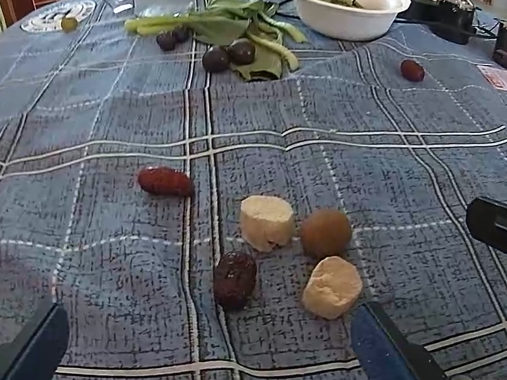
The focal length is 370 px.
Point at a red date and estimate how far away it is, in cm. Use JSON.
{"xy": [153, 180], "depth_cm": 20.4}
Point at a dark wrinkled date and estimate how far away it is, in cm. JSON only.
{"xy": [234, 277], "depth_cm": 15.5}
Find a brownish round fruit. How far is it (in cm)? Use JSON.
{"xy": [324, 234], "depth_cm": 16.5}
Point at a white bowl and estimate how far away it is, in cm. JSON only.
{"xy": [381, 0], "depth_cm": 35.8}
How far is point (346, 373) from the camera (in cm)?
13.1
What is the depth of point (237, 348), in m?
0.145
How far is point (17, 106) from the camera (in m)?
0.303
